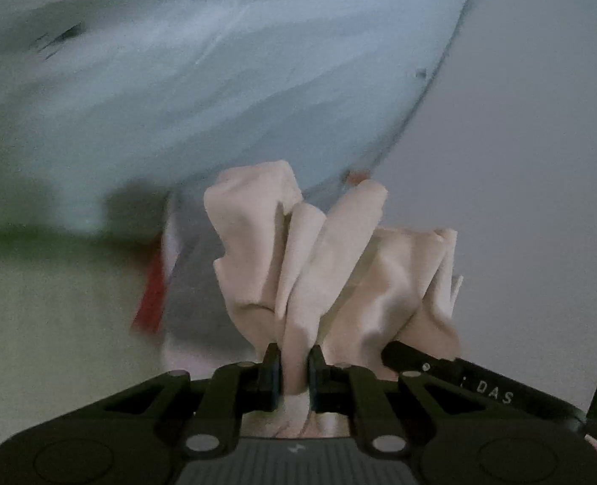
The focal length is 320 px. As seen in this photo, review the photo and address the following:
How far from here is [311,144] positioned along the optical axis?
48.6 centimetres

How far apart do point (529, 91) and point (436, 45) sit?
0.180 meters

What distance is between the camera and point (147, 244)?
0.478 m

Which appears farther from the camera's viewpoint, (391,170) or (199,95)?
(391,170)

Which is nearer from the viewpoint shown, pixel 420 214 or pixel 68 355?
pixel 68 355

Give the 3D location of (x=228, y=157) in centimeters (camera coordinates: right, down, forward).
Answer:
(-10.0, -12.3, 43.7)

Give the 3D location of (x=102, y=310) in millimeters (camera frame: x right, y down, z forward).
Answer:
(-240, 78, 327)

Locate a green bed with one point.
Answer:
(20, 329)

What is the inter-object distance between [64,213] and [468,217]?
0.606 m

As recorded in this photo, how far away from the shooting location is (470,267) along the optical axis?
396mm

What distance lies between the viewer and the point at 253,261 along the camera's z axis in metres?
0.144

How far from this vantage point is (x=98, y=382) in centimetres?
25.5

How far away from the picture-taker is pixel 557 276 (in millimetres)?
303

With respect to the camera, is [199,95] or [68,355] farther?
[199,95]

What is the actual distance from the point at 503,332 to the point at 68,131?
1.951 feet

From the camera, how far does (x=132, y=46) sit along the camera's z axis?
0.250 meters

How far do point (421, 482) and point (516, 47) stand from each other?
2.036ft

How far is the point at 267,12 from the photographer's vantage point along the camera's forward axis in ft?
0.980
